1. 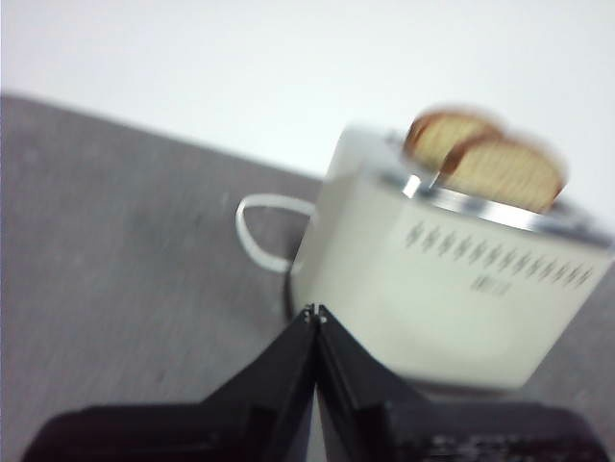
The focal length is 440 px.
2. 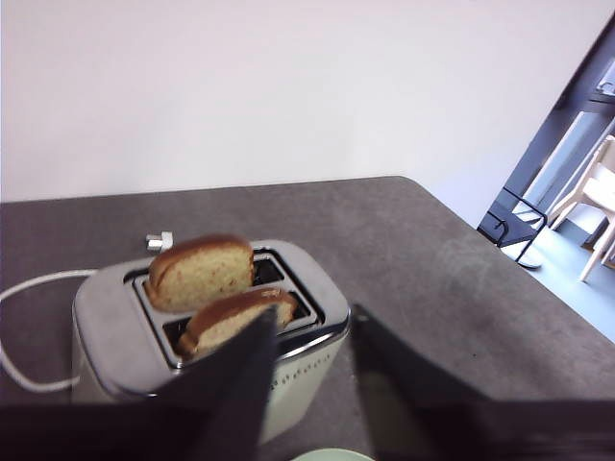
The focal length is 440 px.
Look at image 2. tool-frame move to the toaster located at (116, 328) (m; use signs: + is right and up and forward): [-0.16, -0.13, 0.20]
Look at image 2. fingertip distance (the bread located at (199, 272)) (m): 0.30
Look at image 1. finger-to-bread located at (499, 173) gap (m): 0.25
